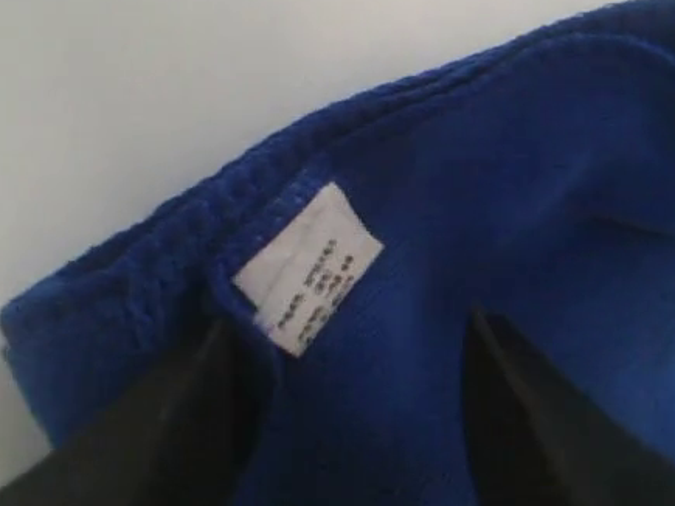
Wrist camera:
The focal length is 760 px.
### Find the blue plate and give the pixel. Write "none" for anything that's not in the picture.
none

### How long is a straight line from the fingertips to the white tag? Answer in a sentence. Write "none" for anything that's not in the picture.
Distance is 0.8 inches.

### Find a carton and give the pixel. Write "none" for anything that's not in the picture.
none

